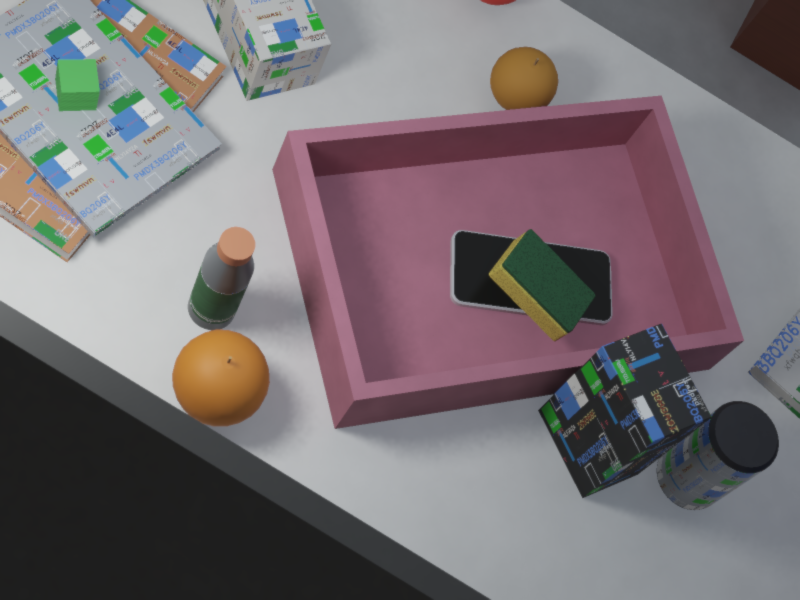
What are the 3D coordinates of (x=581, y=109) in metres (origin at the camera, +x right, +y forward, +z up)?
(0.173, 1.558, 0.182)

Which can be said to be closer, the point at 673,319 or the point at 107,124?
the point at 107,124

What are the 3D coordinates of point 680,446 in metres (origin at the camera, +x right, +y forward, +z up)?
(0.251, 1.462, -0.131)

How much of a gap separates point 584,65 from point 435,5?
0.165 m

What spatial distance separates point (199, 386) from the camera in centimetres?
135.6

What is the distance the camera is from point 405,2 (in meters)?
1.647

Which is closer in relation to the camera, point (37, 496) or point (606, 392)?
point (37, 496)

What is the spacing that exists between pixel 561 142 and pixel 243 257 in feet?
1.343

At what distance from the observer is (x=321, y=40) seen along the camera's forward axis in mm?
1512

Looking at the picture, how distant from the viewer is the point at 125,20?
5.024 ft

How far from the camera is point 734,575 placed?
1.489 m

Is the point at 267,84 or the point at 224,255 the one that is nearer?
the point at 224,255

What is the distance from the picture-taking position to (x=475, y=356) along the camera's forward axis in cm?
150.6

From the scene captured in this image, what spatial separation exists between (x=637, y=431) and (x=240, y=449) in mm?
437

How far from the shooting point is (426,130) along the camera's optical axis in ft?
4.932

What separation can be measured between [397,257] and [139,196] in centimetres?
24.7

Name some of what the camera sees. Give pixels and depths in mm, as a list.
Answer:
- box (623, 410): 1362 mm
- can (718, 456): 1398 mm

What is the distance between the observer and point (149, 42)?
60.18 inches
